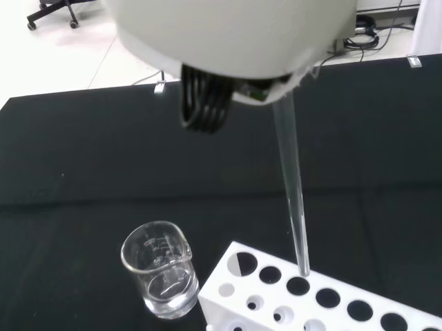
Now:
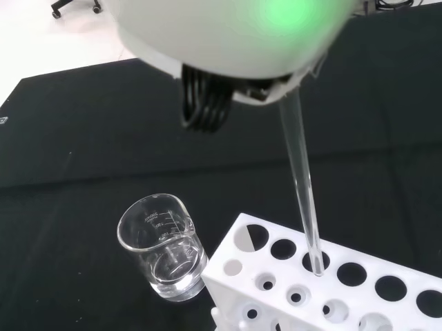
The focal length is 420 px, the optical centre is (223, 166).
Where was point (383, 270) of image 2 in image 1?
[354, 295]
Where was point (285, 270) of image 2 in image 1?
[272, 293]
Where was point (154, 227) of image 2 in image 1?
[151, 250]
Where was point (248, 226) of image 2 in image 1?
[238, 254]
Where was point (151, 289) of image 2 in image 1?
[145, 307]
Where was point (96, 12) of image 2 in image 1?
[73, 27]
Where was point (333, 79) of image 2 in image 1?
[310, 120]
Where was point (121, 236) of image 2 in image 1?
[124, 257]
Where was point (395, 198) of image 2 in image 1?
[362, 231]
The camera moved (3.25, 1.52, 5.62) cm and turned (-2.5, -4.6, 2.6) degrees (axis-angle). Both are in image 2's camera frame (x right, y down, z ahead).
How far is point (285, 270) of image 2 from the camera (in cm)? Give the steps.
Same point in image 1: (272, 293)
Lens distortion: small
With the camera's turn undone = (272, 293) rotated by (2.5, 4.6, -2.6) degrees = (311, 272)
Shift in x = 311 - 285 = 26 px
Pixels from centre = 311 - 223 = 88 px
Depth = (focal length · move right - pixels from centre · move ahead) / shift = (420 · 3.25 - 88 · 5.62) / 26 = (1365 - 494.56) / 26 = 870.44 / 26 = 33.5 cm
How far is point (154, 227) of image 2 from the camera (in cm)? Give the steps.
Same point in image 1: (151, 250)
Lens distortion: small
With the camera's turn undone = (151, 250) rotated by (2.5, 4.6, -2.6) degrees = (189, 233)
Shift in x = 189 - 154 = 35 px
Pixels from centre = 189 - 223 = -34 px
Depth = (focal length · move right - pixels from centre · move ahead) / shift = (420 · 3.25 - (-34) · 5.62) / 35 = (1365 - (-191.08)) / 35 = 1556.08 / 35 = 44.5 cm
